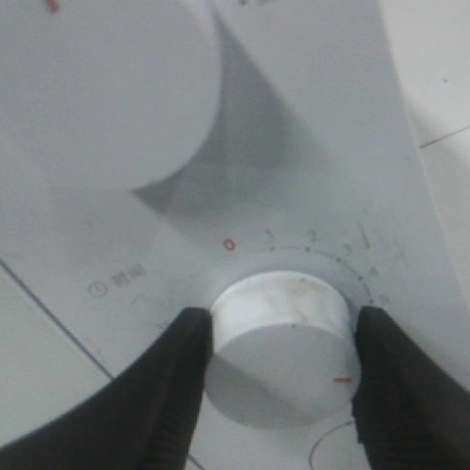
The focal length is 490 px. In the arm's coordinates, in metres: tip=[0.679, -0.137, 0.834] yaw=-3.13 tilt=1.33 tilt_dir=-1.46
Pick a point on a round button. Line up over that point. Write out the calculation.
Round button: pixel (101, 88)
Where the gripper would land: (280, 343)
Error right in the image ≈ 0.000 m
Error up in the image ≈ -0.007 m, after correcting for the viewing angle (in raw pixels, the point is above the landing spot)
Image right, in the arm's axes = (cos(yaw), sin(yaw)) = (cos(-3.13), sin(-3.13)) = (-1.000, -0.012)
Image up, in the arm's axes = (-sin(yaw), cos(yaw)) = (0.012, -1.000)
Move = error right × image right + error up × image up = 0.000 × (-1.000, -0.012) + (-0.007) × (0.012, -1.000) = (0.000, 0.007) m
Target = tip + move = (0.679, -0.137) + (0.000, 0.007) = (0.679, -0.130) m
Distance to move = √(0.000² + 0.007²) = 0.007 m
Lined up already (within 0.02 m)? 0.007 < 0.02, so yes
